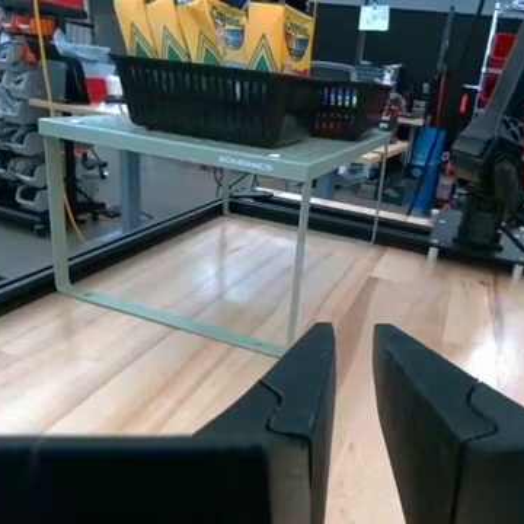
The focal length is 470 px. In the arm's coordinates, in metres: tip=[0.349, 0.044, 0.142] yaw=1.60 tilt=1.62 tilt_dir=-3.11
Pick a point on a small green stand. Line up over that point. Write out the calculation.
Small green stand: at (176, 144)
Spot straight below the gripper: below the image
Gap right in the image ≈ -0.112 m
Gap up in the image ≈ 0.252 m
Image right, in the arm's axes = (cos(yaw), sin(yaw)) = (cos(1.60), sin(1.60)) = (-0.029, 1.000)
Image up, in the arm's axes = (-sin(yaw), cos(yaw)) = (-1.000, -0.029)
Move = gap right * image right + gap up * image up = -0.112 * (-0.029, 1.000) + 0.252 * (-1.000, -0.029) = (-0.249, -0.119) m
New position = tip + move = (0.349, 0.044) + (-0.249, -0.119) = (0.100, -0.075) m
Length of the move = sqrt((-0.249)^2 + (-0.119)^2) = 0.276 m
Lined up before moving (within 0.02 m)? 0.276 >= 0.02, so no
